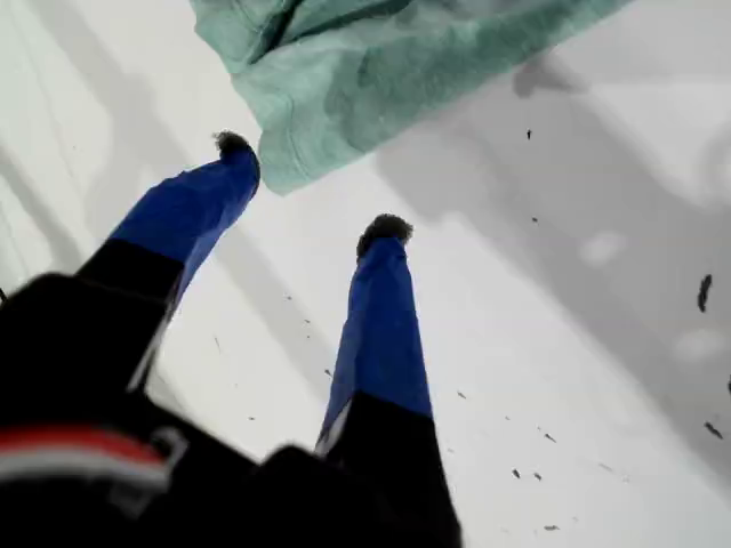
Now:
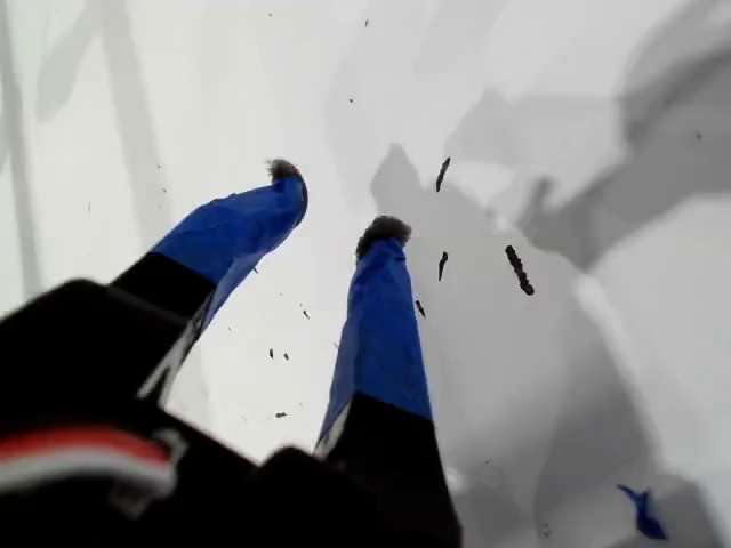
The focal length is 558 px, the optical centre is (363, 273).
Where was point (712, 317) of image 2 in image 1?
out of view
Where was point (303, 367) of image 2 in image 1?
[557, 480]
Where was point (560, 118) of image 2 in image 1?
out of view
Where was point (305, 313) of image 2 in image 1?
[543, 433]
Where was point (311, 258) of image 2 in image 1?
[534, 386]
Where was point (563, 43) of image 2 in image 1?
out of view
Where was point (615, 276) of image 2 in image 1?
out of view
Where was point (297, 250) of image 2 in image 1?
[514, 380]
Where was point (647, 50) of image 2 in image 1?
out of view
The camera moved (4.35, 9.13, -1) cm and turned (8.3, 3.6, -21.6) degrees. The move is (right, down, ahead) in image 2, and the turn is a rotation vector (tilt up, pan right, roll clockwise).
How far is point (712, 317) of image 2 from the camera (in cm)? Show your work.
In image 1: out of view, so can't triangulate
Estimated depth ~ 11.8 cm
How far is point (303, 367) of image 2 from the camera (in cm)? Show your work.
In image 1: (557, 480)
Lens distortion: small
With the camera's turn undone = (557, 480) rotated by (-8.3, -3.6, 21.6) degrees = (422, 628)
Shift in y = 628 - 367 = 261 px
Pixels from centre = 628 - 273 = 355 px
Depth = (focal length * move down - pixels from centre * move ahead) / shift = (558 * 9.13 - 355 * (-1)) / 261 = (5094.54 - (-355)) / 261 = 5449.54 / 261 = 20.9 cm
